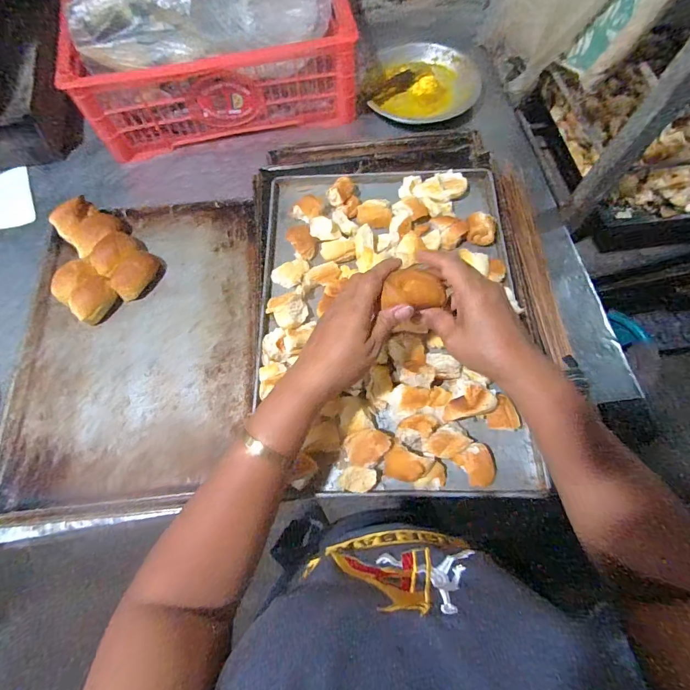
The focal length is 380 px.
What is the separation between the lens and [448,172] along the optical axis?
1.781 ft

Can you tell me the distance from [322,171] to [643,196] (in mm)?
530

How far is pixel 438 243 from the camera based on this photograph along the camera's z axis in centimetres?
51.4

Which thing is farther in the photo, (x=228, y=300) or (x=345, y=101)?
(x=345, y=101)

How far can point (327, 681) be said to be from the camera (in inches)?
7.89

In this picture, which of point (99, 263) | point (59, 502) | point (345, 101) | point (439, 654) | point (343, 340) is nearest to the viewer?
point (439, 654)

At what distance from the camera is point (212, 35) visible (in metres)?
0.57

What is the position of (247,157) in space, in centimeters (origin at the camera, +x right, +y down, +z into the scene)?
(-18.2, -34.9, 71.2)

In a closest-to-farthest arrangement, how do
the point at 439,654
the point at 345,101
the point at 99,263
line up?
the point at 439,654 → the point at 99,263 → the point at 345,101

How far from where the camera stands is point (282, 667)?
0.21m

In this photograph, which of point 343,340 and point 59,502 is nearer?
point 343,340

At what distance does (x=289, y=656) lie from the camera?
0.21 m

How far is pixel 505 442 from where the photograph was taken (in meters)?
0.43

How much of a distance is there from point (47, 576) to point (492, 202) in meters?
0.77

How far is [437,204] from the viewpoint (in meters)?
0.52

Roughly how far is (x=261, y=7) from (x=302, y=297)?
46.8cm

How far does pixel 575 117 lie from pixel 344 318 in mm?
663

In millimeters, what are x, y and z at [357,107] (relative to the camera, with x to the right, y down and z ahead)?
(24, -442, 712)

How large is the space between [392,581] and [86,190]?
791 millimetres

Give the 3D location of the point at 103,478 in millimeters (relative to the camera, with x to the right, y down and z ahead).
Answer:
(-305, 168, 481)

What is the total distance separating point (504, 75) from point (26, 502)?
1046mm

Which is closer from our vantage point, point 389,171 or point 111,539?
point 111,539

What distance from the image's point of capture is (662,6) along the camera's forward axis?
385 mm
